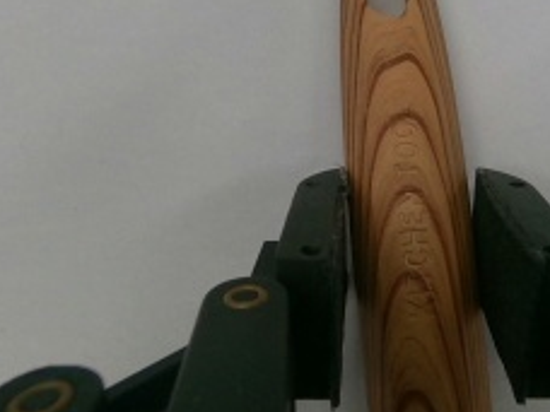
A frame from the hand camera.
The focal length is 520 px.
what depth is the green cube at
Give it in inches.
No green cube in this image

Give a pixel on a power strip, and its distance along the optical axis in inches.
Not in this picture

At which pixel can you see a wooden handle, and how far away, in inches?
[413, 184], 3.4 in

